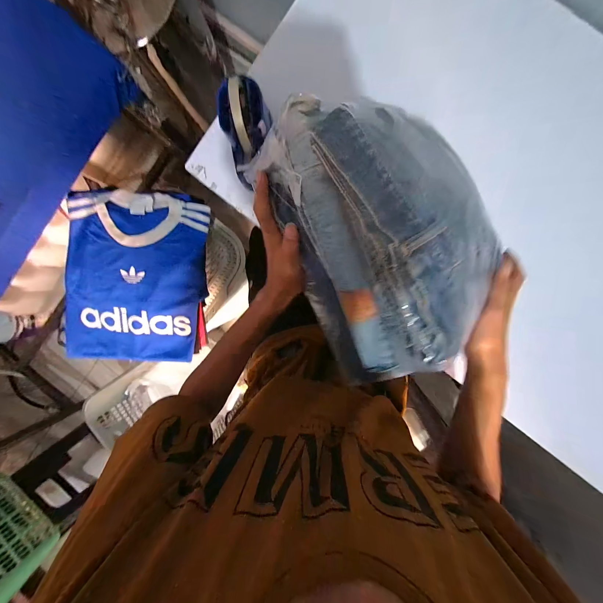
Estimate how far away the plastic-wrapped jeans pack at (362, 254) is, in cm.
26.6
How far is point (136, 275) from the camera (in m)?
0.523
